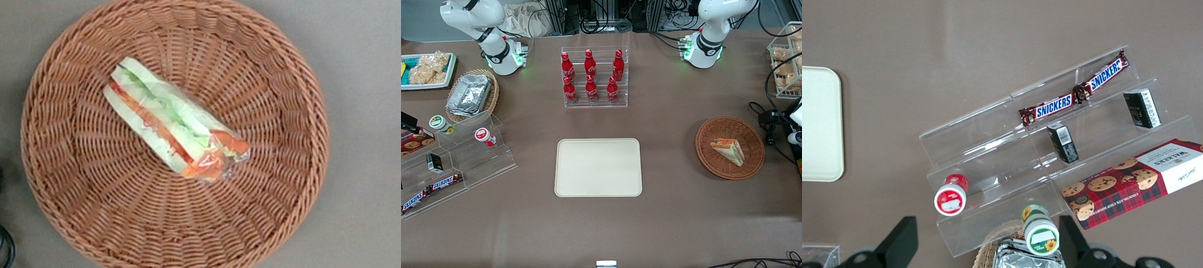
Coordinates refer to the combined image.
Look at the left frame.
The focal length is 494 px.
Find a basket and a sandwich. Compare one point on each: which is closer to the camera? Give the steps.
Basket: pixel (75, 179), depth ≈ 52.4 cm
Sandwich: pixel (177, 118), depth ≈ 42.0 cm
Depths: 42.0 < 52.4
Answer: sandwich
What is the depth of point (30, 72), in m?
0.524
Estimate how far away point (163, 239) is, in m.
0.536
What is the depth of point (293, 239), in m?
0.552
